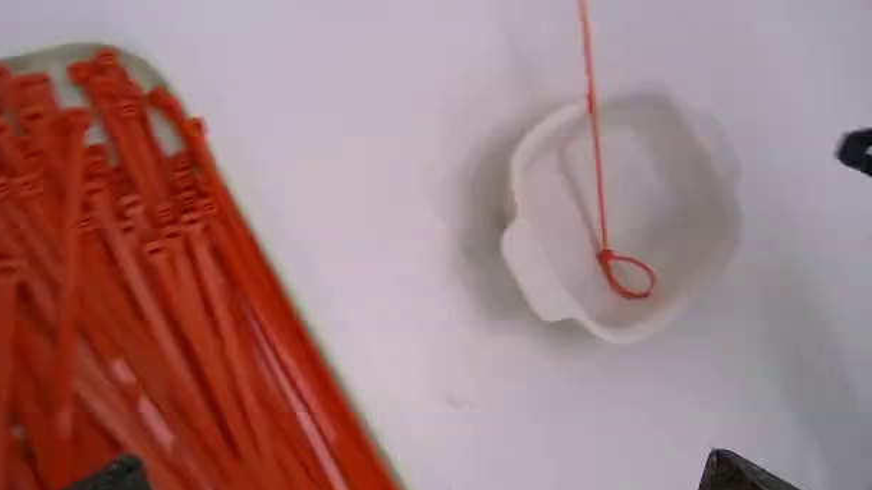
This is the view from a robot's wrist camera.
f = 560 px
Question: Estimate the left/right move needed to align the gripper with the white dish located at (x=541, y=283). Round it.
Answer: Right by 6 cm.

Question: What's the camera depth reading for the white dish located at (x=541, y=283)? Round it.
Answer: 31 cm.

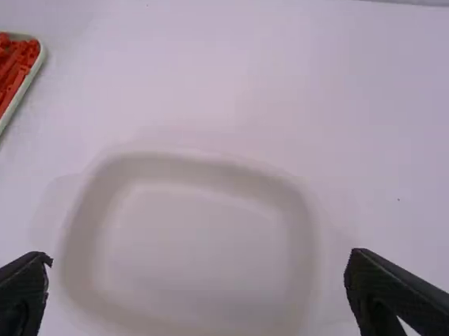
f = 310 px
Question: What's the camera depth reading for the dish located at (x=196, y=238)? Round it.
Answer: 26 cm.

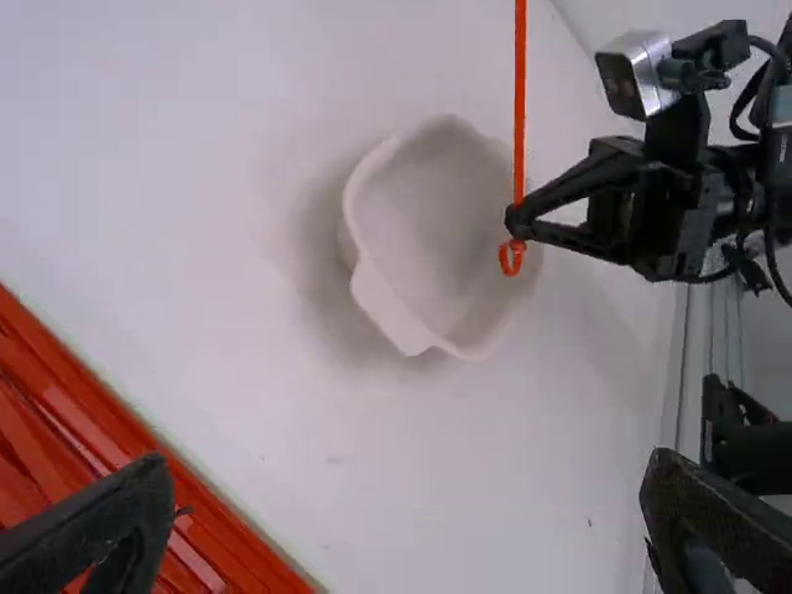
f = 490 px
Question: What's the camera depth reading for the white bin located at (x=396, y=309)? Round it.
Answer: 27 cm.

